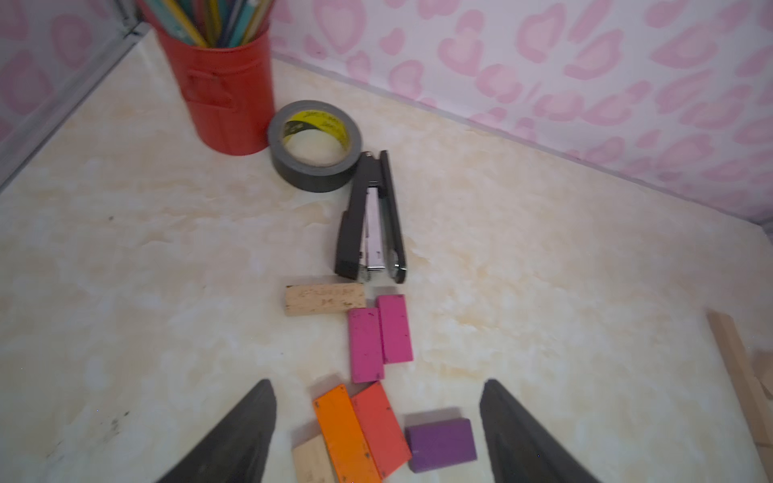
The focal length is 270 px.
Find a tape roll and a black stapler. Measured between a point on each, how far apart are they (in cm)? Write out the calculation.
Tape roll: at (304, 114), depth ≈ 33.0 cm
Black stapler: at (368, 250), depth ≈ 27.8 cm
Difference in the image plane ≈ 17.3 cm
Depth difference = 33.0 − 27.8 = 5.2 cm
Distance = √(difference in the image plane² + depth difference²) = √(17.3² + 5.2²) = 18.1 cm
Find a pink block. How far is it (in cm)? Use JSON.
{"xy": [393, 314], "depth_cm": 26.5}
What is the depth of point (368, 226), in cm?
29.0
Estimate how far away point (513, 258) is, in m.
0.350
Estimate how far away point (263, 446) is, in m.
0.085
